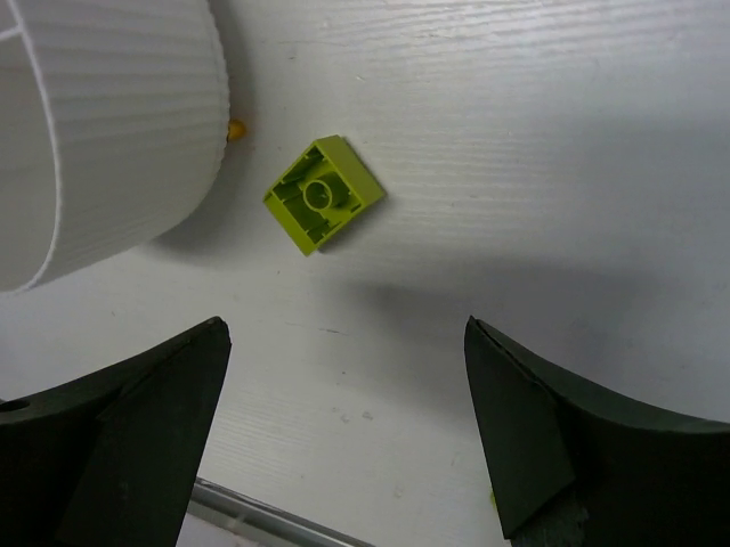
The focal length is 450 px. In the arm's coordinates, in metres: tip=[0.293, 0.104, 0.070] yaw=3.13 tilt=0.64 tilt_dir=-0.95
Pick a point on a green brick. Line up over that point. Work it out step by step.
Green brick: at (327, 187)
Spot straight below the gripper: (405, 272)
Offset right in the picture ≈ -0.024 m
Offset up in the picture ≈ 0.040 m
Picture right, in the arm's axes = (cos(yaw), sin(yaw)) = (cos(3.13), sin(3.13)) = (-1.000, 0.012)
Picture up, in the arm's axes = (-sin(yaw), cos(yaw)) = (-0.012, -1.000)
Move = offset right × picture right + offset up × picture up = -0.024 × (-1.000, 0.012) + 0.040 × (-0.012, -1.000) = (0.024, -0.040) m
Target = tip + move = (0.293, 0.104) + (0.024, -0.040) = (0.317, 0.064) m
Distance to move = √(0.024² + (-0.040)²) = 0.047 m
Lined up to begin with (within 0.02 m)? 0.047 ≥ 0.02, so no
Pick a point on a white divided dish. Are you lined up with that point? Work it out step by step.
White divided dish: at (115, 86)
Spot straight below the gripper: (405, 272)
Offset right in the picture ≈ -0.065 m
Offset up in the picture ≈ 0.075 m
Picture right, in the arm's axes = (cos(yaw), sin(yaw)) = (cos(3.13), sin(3.13)) = (-1.000, 0.012)
Picture up, in the arm's axes = (-sin(yaw), cos(yaw)) = (-0.012, -1.000)
Move = offset right × picture right + offset up × picture up = -0.065 × (-1.000, 0.012) + 0.075 × (-0.012, -1.000) = (0.064, -0.076) m
Target = tip + move = (0.293, 0.104) + (0.064, -0.076) = (0.357, 0.028) m
Distance to move = √(0.064² + (-0.076)²) = 0.099 m
Lined up (within 0.02 m)? 0.099 ≥ 0.02, so no
